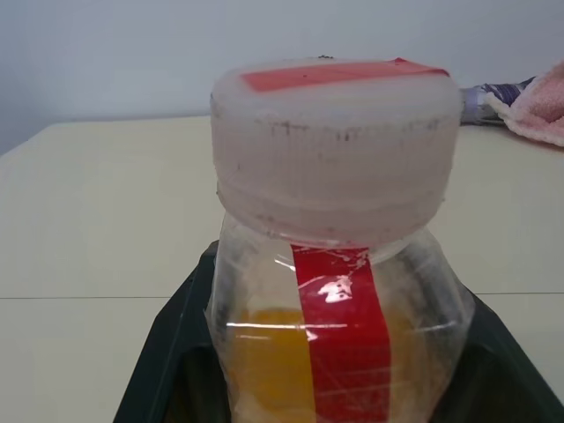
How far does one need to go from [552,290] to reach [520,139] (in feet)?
0.85

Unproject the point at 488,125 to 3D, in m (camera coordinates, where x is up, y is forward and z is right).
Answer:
(0.114, 0.448, 0.267)

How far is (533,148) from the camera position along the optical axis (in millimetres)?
387

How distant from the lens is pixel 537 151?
0.38m

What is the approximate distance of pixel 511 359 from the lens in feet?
0.21

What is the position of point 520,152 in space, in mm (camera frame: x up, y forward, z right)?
(67, 382, 264)

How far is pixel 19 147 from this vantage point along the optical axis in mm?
542

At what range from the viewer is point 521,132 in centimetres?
39.8

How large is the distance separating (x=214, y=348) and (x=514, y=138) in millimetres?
471

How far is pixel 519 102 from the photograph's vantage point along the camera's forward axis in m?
0.41

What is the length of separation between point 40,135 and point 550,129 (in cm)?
74.6

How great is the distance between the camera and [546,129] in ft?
1.29

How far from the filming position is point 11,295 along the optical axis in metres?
0.26

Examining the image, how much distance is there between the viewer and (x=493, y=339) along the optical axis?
6.5 centimetres

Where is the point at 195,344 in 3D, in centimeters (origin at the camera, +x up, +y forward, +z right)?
(-2.3, 6.0, -1.5)
